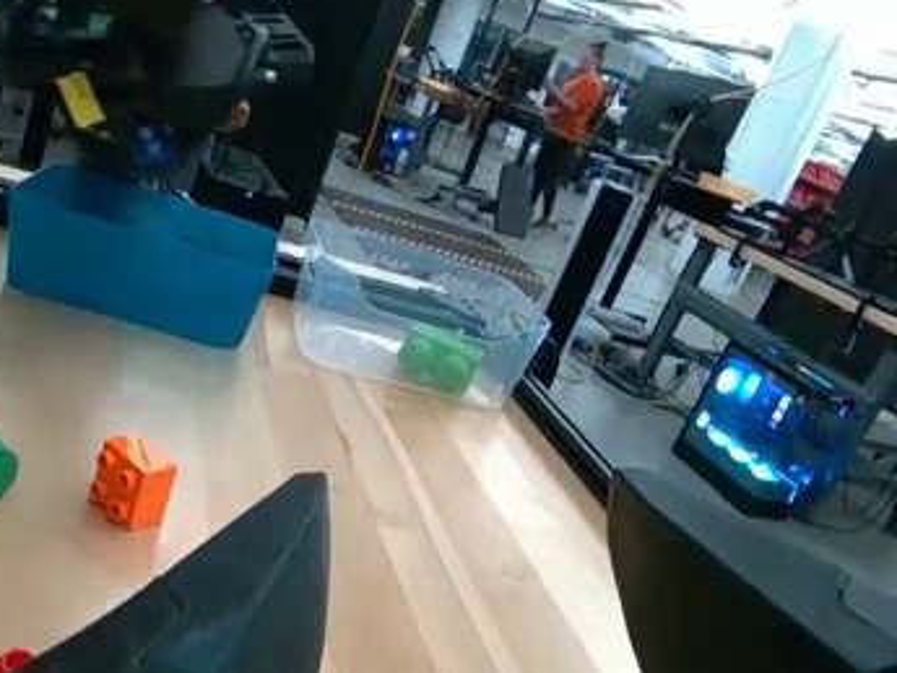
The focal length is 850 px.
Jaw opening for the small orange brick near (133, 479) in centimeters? 3.4
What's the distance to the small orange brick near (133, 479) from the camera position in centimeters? 37.5
